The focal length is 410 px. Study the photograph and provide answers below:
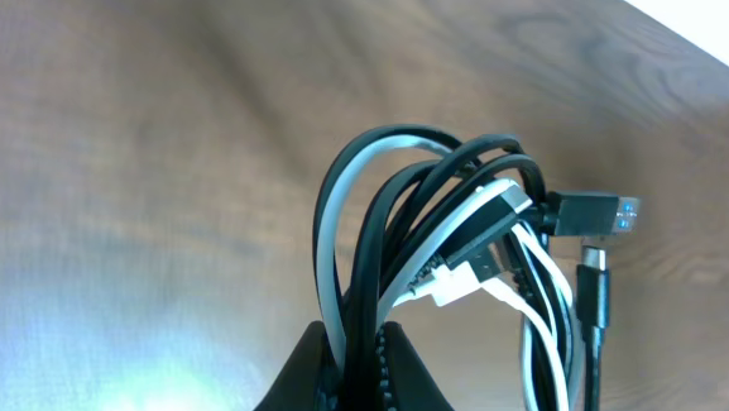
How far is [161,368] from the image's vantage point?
262 mm

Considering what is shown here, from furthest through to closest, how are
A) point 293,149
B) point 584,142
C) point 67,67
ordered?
1. point 584,142
2. point 293,149
3. point 67,67

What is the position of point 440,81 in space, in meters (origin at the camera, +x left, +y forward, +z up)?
(-0.069, 0.374, 0.113)

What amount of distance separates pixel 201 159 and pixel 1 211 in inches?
4.35

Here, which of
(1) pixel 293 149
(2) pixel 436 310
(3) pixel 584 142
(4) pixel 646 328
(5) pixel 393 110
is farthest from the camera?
(4) pixel 646 328

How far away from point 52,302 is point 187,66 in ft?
0.543

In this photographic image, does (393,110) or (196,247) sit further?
(393,110)

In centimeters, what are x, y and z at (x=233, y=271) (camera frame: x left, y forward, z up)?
(9.1, 28.4, -4.6)

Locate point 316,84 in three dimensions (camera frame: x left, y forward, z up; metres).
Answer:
(0.037, 0.314, 0.093)

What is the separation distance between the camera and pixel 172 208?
0.264 metres

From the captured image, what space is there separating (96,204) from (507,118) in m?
0.362

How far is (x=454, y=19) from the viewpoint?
0.381 metres

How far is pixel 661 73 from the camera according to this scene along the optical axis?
56.6 cm

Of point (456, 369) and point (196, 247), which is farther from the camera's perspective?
point (456, 369)

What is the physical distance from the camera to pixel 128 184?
252mm

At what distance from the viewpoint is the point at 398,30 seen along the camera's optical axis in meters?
0.351

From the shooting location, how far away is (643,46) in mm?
542

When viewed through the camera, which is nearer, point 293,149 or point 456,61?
point 293,149

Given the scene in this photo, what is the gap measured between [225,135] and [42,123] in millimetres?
103

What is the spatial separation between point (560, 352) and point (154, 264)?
0.234m

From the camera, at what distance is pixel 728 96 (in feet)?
2.191

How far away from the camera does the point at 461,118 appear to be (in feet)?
1.267

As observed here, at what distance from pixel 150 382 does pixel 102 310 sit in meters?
0.056
